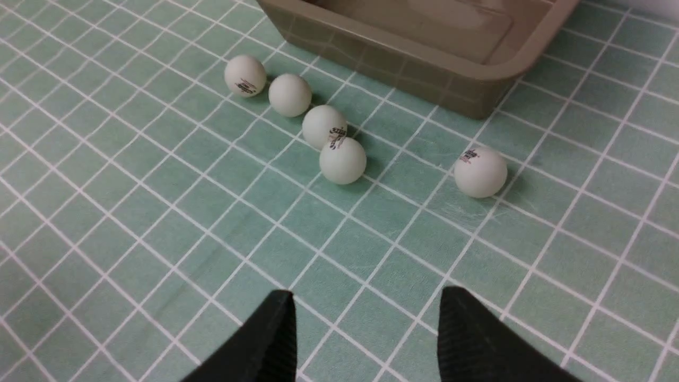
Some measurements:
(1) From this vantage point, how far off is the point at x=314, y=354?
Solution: 35.2 cm
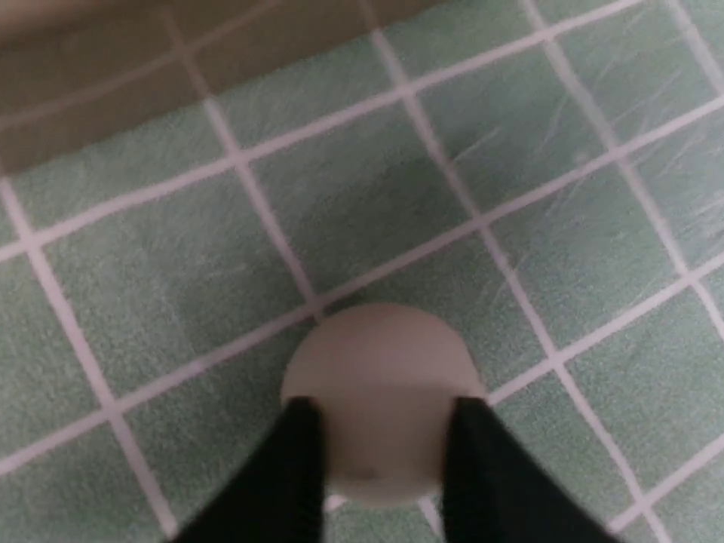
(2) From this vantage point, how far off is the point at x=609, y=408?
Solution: 16.9 cm
